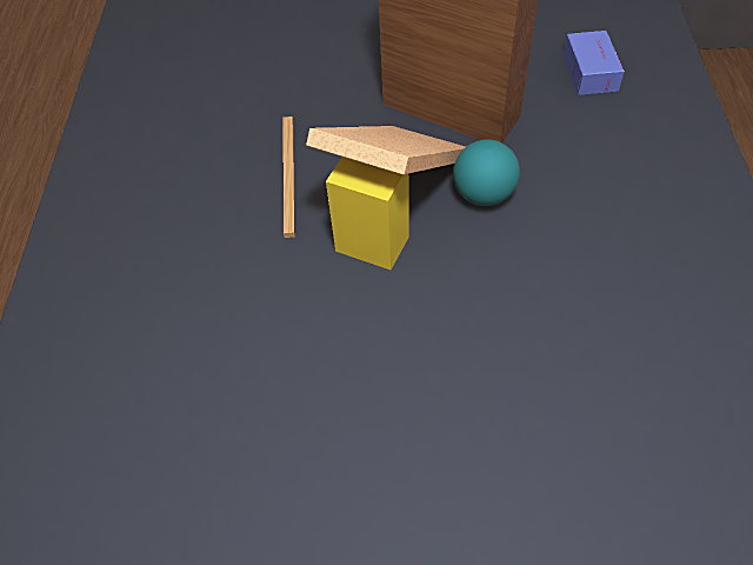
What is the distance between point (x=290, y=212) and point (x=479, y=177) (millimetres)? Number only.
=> 168
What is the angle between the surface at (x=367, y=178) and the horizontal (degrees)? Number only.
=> 0
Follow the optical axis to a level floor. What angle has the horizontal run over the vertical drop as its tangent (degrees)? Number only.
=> 36
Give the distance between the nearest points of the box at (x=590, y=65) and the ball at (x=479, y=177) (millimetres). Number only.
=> 136
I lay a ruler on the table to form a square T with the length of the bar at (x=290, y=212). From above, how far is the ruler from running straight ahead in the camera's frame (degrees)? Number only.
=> 86
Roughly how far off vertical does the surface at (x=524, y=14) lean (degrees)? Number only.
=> 0
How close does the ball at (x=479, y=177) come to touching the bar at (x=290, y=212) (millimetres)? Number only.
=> 142
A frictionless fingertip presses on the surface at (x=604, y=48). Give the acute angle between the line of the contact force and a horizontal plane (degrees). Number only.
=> 90
